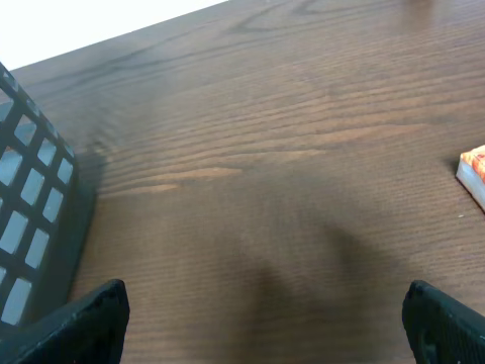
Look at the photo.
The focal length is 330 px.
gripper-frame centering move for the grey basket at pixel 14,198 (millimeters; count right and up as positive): [-160, -29]
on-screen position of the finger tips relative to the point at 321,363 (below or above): above
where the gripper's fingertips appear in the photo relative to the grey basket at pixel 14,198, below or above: below
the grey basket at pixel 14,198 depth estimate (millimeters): 210
